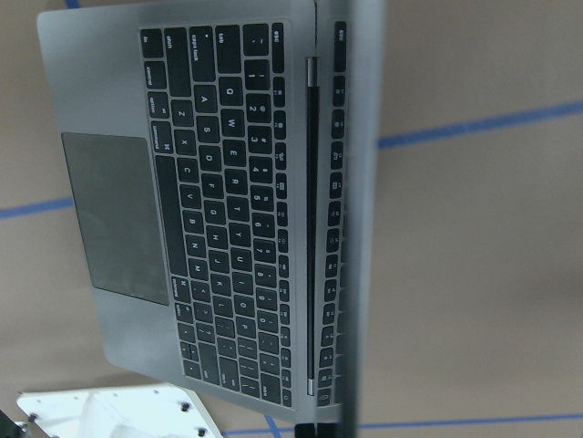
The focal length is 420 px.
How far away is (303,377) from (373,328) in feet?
0.474

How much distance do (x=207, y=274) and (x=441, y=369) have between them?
12.36 inches

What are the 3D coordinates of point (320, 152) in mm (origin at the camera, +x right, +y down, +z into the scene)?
(17, -41, 257)

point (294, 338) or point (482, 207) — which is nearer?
point (294, 338)

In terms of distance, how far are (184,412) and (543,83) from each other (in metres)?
0.534

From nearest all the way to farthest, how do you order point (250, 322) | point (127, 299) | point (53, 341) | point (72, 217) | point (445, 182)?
1. point (250, 322)
2. point (445, 182)
3. point (127, 299)
4. point (72, 217)
5. point (53, 341)

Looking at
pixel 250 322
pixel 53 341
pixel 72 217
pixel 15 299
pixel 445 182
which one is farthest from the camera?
pixel 53 341

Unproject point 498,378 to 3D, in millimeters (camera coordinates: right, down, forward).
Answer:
(237, 180, 482)

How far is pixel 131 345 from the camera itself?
41.7 centimetres

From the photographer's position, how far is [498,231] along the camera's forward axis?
0.373 meters

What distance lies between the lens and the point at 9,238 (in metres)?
0.440

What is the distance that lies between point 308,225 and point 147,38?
0.508ft

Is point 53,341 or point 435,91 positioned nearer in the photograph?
point 435,91

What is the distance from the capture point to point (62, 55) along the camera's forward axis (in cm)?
30.3

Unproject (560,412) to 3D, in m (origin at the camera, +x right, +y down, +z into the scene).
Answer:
(0.321, 0.229, 0.501)

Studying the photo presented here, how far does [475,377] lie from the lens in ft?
1.593

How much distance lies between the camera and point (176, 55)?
259 millimetres

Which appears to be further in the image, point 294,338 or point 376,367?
point 376,367

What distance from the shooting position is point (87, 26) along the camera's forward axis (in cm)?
28.4

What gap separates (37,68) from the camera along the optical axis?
0.333 meters

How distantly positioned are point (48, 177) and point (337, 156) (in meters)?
0.271

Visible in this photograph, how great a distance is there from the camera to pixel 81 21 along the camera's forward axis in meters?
0.285

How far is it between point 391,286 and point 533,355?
0.184 m
